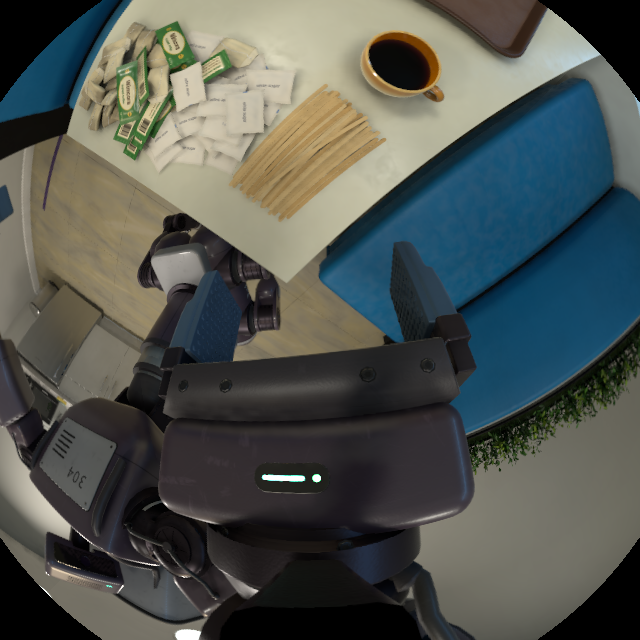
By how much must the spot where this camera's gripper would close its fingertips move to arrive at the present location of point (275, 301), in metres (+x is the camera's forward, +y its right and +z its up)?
(0.680, -0.150, 0.042)

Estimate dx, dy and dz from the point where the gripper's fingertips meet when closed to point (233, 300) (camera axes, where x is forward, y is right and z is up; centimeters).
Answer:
(0.7, -4.6, -1.1)

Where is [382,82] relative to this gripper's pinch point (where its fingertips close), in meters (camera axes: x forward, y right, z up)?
(0.016, 0.072, 0.224)

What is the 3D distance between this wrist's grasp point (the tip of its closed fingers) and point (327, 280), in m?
0.726

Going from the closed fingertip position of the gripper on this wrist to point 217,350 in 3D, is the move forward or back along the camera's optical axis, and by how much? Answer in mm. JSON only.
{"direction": "back", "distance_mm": 20}

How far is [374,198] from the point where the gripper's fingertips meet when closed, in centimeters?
25.2

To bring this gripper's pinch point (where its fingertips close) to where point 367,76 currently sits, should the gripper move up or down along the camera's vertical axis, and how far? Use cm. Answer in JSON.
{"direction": "up", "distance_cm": 24.7}

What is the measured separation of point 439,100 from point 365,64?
0.310ft

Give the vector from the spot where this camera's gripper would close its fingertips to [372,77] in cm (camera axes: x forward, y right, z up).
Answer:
(1.7, 6.3, 23.5)

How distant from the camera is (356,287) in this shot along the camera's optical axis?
0.857 metres

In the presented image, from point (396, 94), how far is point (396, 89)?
0.063 feet

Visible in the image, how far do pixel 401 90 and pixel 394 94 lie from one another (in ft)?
0.071

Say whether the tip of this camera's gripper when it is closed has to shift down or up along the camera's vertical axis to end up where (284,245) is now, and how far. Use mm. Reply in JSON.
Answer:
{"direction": "up", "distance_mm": 99}

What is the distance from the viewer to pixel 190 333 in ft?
0.304

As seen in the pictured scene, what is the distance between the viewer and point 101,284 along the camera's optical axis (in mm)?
1304

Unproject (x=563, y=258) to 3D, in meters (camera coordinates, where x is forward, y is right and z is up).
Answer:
(0.548, 0.988, 0.250)

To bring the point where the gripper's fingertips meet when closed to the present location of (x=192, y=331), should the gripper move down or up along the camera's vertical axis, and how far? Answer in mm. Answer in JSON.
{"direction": "down", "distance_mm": 28}

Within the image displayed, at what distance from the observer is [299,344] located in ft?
5.649

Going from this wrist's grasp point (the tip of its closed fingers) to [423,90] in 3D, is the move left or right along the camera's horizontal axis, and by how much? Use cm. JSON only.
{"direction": "right", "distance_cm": 11.7}

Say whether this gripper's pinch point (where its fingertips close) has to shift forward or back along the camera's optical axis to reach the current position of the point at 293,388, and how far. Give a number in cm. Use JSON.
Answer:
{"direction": "back", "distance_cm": 6.6}
